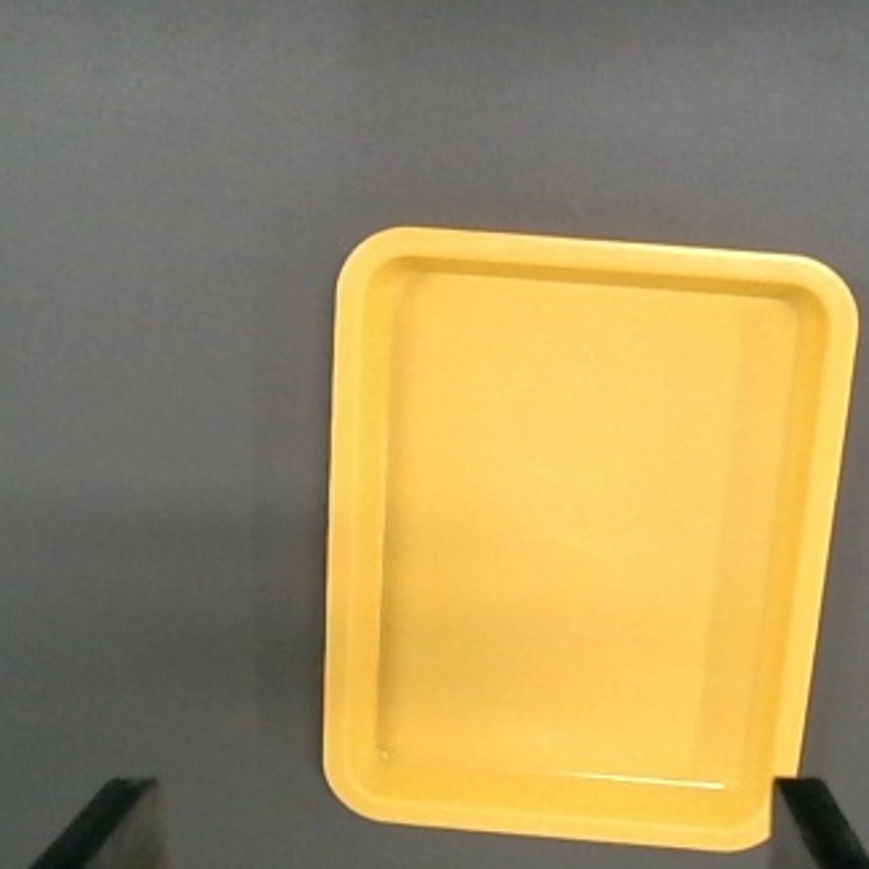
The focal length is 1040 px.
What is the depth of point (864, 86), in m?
0.52
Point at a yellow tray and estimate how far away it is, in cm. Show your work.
Location: (589, 431)
Edge pixels: (555, 834), (602, 245)
Apparent span = √((602 - 555)² + (834 - 245)²) = 591 px
Actual span ≈ 33.1 cm
Depth = focal length · actual span / apparent span = 1040 · 33.1 / 591 = 58.2 cm
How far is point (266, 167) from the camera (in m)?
0.55
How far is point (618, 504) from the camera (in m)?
0.57
